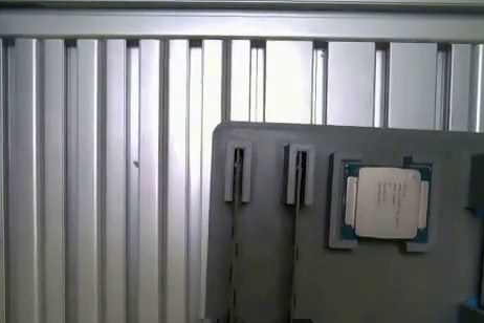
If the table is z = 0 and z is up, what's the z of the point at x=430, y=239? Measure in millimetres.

18 mm

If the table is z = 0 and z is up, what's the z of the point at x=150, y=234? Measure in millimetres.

0 mm

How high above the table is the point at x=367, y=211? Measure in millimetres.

22 mm

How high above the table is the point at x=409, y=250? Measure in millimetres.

18 mm

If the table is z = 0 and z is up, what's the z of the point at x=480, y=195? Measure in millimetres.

22 mm

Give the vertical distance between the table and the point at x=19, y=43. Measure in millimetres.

0 mm

